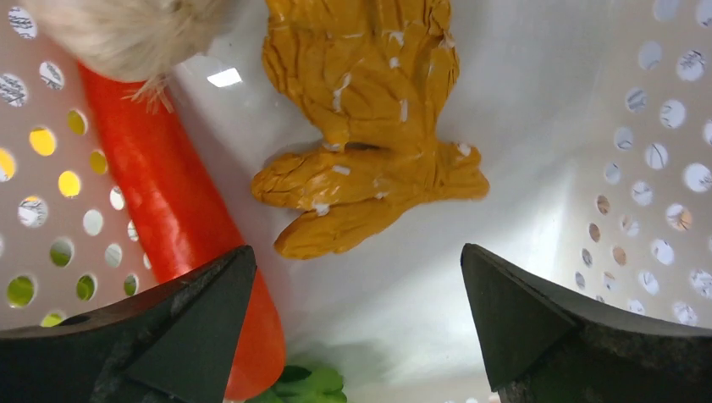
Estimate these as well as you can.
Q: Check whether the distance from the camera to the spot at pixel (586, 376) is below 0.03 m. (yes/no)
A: no
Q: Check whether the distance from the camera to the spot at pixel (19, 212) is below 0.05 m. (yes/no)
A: no
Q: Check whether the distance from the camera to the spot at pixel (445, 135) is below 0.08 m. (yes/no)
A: no
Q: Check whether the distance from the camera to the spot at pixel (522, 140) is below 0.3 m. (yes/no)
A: yes
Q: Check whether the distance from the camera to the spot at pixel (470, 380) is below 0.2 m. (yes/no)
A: no
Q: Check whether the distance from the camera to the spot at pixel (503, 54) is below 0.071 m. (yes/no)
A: no
